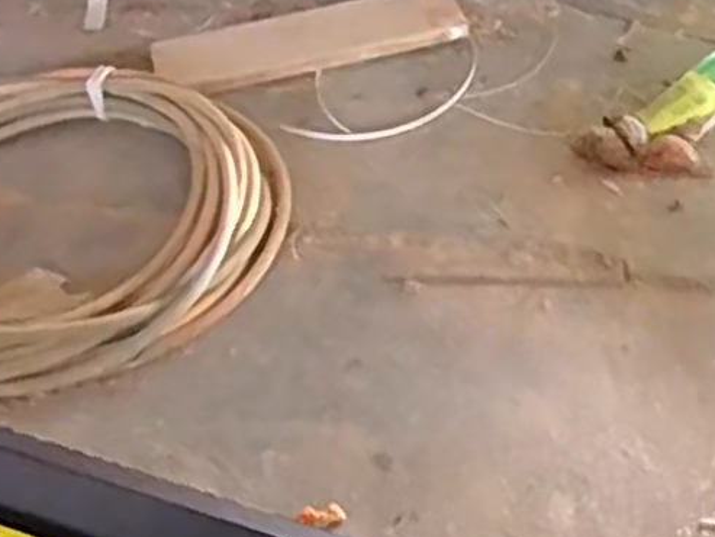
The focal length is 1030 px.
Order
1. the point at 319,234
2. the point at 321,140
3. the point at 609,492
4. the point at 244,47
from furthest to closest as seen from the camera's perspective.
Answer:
the point at 244,47, the point at 321,140, the point at 319,234, the point at 609,492

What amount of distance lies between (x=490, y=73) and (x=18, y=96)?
1.638ft

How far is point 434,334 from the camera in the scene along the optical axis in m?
0.877

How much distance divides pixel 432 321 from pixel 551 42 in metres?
0.417

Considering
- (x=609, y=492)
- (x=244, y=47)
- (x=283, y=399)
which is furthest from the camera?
(x=244, y=47)

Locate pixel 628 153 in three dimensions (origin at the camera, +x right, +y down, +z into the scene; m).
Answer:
(0.262, -0.112, 0.988)

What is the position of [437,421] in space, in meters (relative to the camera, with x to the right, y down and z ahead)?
(0.063, 0.120, 0.816)

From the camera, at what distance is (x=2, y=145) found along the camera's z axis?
1.078 m

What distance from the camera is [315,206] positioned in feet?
3.261

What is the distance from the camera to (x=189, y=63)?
3.808 feet

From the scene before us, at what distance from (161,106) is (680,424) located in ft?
2.016

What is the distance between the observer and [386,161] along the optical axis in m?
1.035

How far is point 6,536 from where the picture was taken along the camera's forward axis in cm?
27.5

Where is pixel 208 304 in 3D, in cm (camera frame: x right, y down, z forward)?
(-12.8, 3.0, 89.7)

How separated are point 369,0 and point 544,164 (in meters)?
0.339

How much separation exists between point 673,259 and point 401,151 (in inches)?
11.62

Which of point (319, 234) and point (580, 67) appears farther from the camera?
point (580, 67)

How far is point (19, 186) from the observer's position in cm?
106.1

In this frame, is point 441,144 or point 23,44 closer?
point 441,144

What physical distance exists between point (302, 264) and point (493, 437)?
0.825 feet

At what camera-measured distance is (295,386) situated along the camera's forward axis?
0.858 metres

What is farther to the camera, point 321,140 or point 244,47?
point 244,47

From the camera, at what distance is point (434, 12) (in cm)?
117.7
